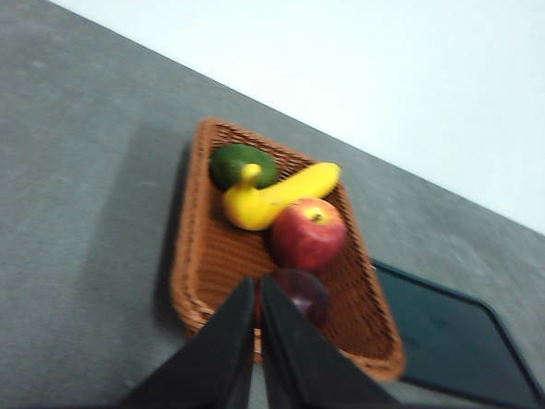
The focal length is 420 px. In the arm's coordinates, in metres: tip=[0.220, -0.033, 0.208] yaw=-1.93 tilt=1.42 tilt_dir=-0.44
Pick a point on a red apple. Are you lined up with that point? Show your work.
Red apple: pixel (306, 233)
Going straight down, the gripper lands: below the image
Error right in the image ~ 0.103 m
Error up in the image ~ 0.219 m
Image right, in the arm's axes = (cos(yaw), sin(yaw)) = (cos(-1.93), sin(-1.93)) = (-0.352, -0.936)
Image up, in the arm's axes = (-sin(yaw), cos(yaw)) = (0.936, -0.352)
Move = error right * image right + error up * image up = 0.103 * (-0.352, -0.936) + 0.219 * (0.936, -0.352) = (0.169, -0.173) m
New position = tip + move = (0.220, -0.033) + (0.169, -0.173) = (0.389, -0.206) m
Distance to move = sqrt(0.169**2 + (-0.173)**2) = 0.242 m
Lined up (within 0.02 m)? 0.242 >= 0.02, so no
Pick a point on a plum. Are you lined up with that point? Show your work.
Plum: pixel (304, 292)
Going straight down, the gripper lands: below the image
Error right in the image ~ 0.095 m
Error up in the image ~ 0.145 m
Image right, in the arm's axes = (cos(yaw), sin(yaw)) = (cos(-1.93), sin(-1.93)) = (-0.352, -0.936)
Image up, in the arm's axes = (-sin(yaw), cos(yaw)) = (0.936, -0.352)
Move = error right * image right + error up * image up = 0.095 * (-0.352, -0.936) + 0.145 * (0.936, -0.352) = (0.102, -0.140) m
New position = tip + move = (0.220, -0.033) + (0.102, -0.140) = (0.322, -0.173) m
Distance to move = sqrt(0.102**2 + (-0.140)**2) = 0.173 m
Lined up (within 0.02 m)? 0.173 >= 0.02, so no
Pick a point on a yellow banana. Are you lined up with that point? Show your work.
Yellow banana: pixel (275, 198)
Going straight down, the gripper lands: below the image
Error right in the image ~ 0.077 m
Error up in the image ~ 0.275 m
Image right, in the arm's axes = (cos(yaw), sin(yaw)) = (cos(-1.93), sin(-1.93)) = (-0.352, -0.936)
Image up, in the arm's axes = (-sin(yaw), cos(yaw)) = (0.936, -0.352)
Move = error right * image right + error up * image up = 0.077 * (-0.352, -0.936) + 0.275 * (0.936, -0.352) = (0.230, -0.169) m
New position = tip + move = (0.220, -0.033) + (0.230, -0.169) = (0.450, -0.202) m
Distance to move = sqrt(0.230**2 + (-0.169)**2) = 0.285 m
Lined up (within 0.02 m)? 0.285 >= 0.02, so no
